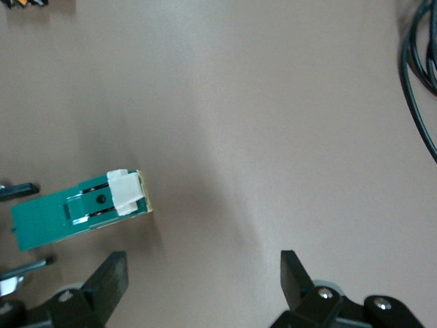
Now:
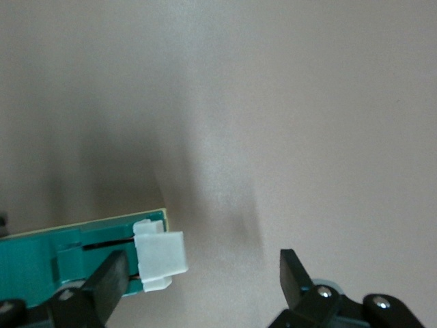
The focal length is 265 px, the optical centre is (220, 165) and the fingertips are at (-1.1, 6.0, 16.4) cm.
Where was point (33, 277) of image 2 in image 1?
[54, 219]
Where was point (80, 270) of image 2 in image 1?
[82, 211]
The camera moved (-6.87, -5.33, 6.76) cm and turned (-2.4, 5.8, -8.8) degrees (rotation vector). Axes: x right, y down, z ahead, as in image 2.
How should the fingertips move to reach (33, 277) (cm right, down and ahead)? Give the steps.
Match in image 1: (54, 219)
Lens distortion: small
Without the rotation = (54, 219) rotated by (2.4, -5.8, 8.8) degrees = (9, 181)
Parallax in y = 181 - 277 = -96 px
Pixels from centre = 181 - 165 = 16 px
Depth = (focal length * move down - pixels from centre * move ahead) / parallax = (265 * (-5.33) - 16 * 6.76) / (-96) = (-1412.45 - 108.16) / (-96) = -1520.61 / (-96) = 15.8 cm
Right of the camera: about -11.3 cm
Down from the camera: about 6.8 cm
From the fingertips = (right, down, depth) - fingertips = (-11.3, 6.8, 15.8) - (-1.1, 6.0, 16.4) = (-10.2, 0.8, -0.6) cm
Between the fingers? no
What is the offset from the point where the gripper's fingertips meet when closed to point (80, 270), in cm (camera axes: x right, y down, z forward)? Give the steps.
Match in image 1: (82, 211)
Lens distortion: small
Without the rotation = (82, 211) rotated by (2.4, -5.8, 8.8) degrees = (42, 177)
Parallax in y = 177 - 270 = -93 px
Pixels from centre = 177 - 165 = 12 px
Depth = (focal length * move down - pixels from centre * move ahead) / parallax = (265 * (-5.33) - 12 * 6.76) / (-93) = (-1412.45 - 81.12) / (-93) = -1493.57 / (-93) = 16.1 cm
Right of the camera: about -8.7 cm
Down from the camera: about 6.4 cm
From the fingertips = (right, down, depth) - fingertips = (-8.7, 6.4, 16.1) - (-1.1, 6.0, 16.4) = (-7.6, 0.4, -0.3) cm
Between the fingers? no
